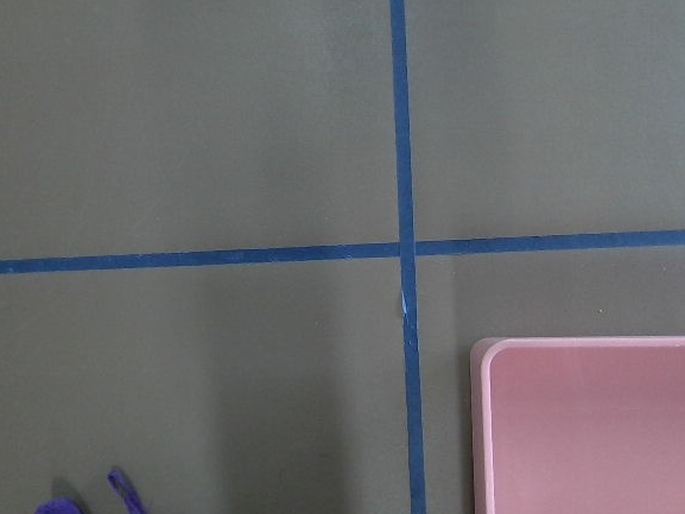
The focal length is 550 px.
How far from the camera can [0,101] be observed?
40.8cm

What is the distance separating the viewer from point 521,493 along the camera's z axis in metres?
0.365

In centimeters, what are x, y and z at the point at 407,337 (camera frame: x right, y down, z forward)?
(4.5, 5.6, 37.8)

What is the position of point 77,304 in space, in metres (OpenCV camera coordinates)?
(-0.191, 0.034, 0.397)

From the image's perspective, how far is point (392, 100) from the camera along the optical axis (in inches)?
15.17

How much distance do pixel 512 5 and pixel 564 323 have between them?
0.224m

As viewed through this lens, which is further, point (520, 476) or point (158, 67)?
point (158, 67)

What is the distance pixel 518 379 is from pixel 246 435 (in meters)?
0.190

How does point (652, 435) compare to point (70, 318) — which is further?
point (70, 318)

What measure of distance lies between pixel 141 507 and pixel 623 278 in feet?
1.206

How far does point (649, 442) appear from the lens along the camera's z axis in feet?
1.181

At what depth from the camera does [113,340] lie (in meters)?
0.394

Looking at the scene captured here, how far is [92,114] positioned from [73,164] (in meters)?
0.039

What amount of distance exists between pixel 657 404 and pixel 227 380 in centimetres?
28.9

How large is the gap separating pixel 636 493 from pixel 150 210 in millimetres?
383

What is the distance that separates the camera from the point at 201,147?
39.5cm

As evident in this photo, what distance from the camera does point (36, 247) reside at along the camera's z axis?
0.402m

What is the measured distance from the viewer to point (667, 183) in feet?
1.208

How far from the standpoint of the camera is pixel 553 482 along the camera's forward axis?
364 millimetres

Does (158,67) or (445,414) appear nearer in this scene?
(445,414)

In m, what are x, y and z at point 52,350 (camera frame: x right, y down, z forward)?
(-0.209, 0.068, 0.397)
